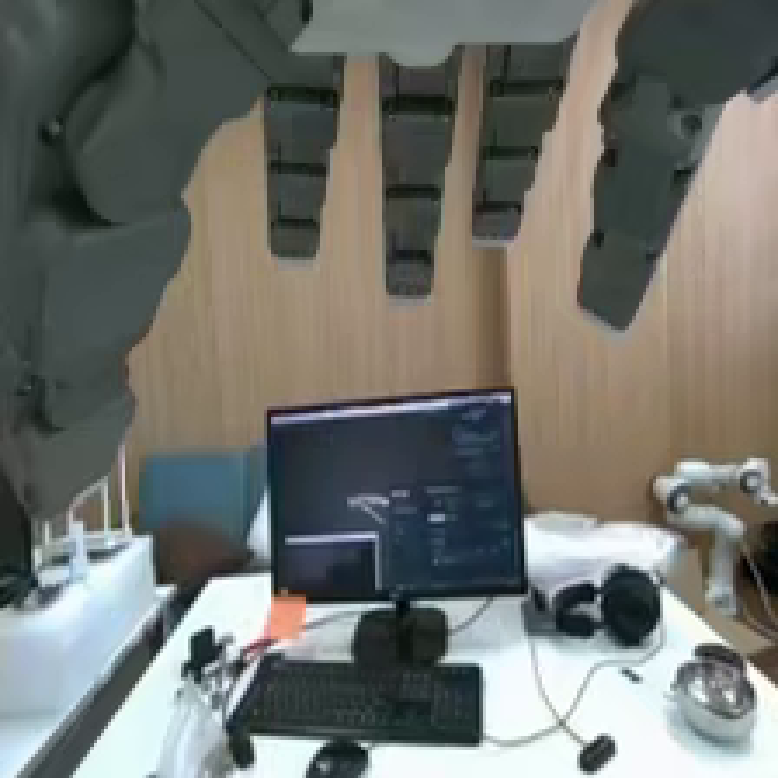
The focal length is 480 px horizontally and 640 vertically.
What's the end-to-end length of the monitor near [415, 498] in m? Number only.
0.525
